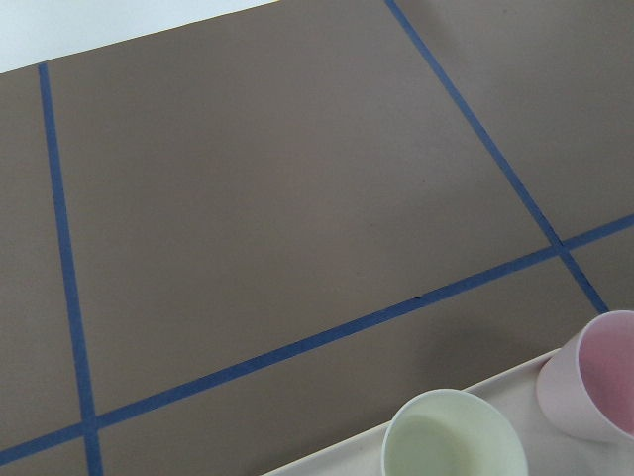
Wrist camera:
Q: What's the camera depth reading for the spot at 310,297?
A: About 37.7 centimetres.
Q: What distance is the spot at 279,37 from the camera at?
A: About 51.6 centimetres.
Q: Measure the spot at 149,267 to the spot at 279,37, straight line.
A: About 29.8 centimetres.
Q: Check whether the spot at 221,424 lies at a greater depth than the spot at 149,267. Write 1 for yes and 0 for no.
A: 0
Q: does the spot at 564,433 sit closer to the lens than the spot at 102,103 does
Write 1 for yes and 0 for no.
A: 1
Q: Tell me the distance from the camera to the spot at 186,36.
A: About 51.8 centimetres.
